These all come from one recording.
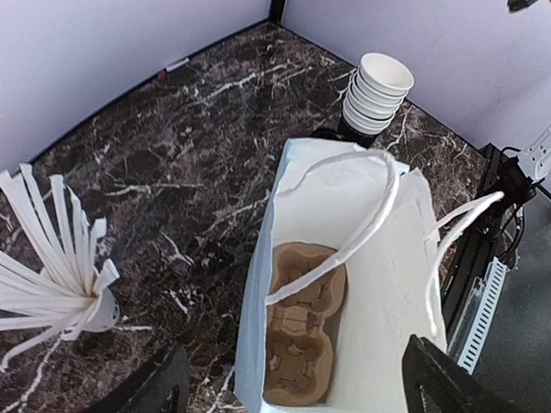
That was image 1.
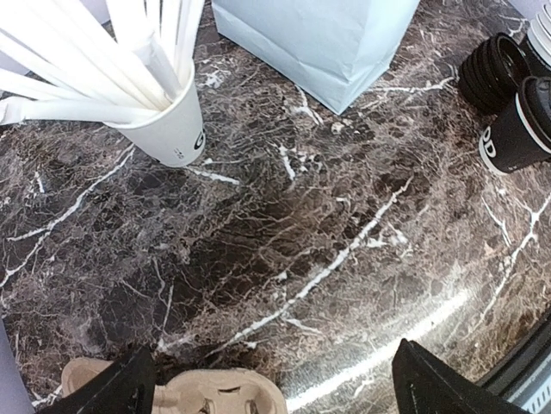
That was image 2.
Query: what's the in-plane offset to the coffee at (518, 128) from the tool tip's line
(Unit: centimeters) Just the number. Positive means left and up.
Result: -25.0, 7.2
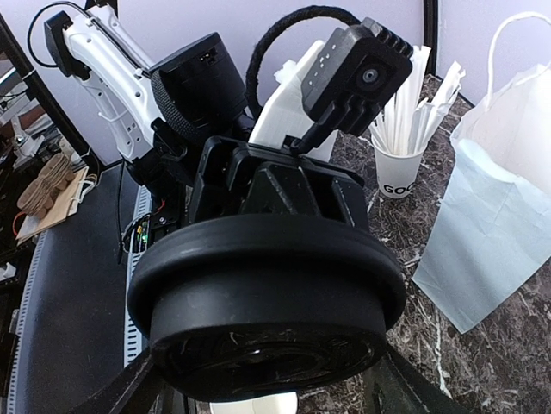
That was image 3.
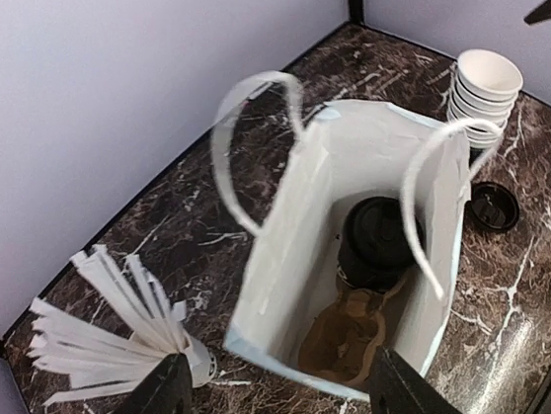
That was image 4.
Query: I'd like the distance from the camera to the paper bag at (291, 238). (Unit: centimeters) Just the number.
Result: 26.6
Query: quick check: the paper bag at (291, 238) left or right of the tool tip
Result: right
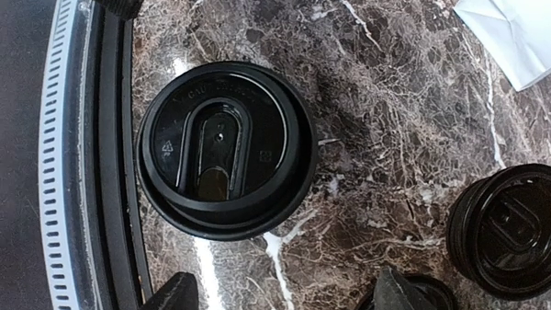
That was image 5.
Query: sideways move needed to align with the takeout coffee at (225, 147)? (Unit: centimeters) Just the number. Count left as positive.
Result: 2.7
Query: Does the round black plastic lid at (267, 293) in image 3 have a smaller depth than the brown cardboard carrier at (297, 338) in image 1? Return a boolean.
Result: true
